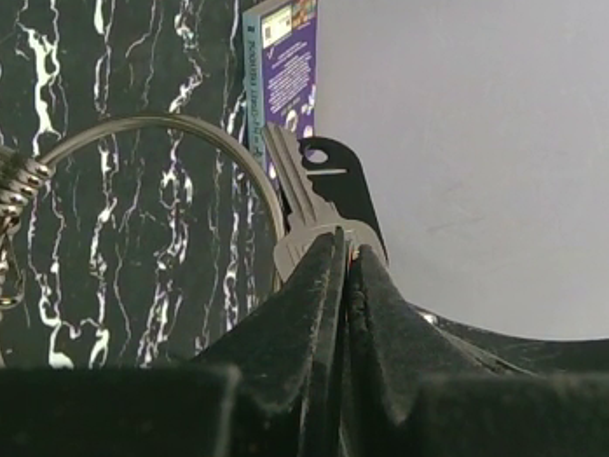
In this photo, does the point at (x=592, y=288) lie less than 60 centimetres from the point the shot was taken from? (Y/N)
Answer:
N
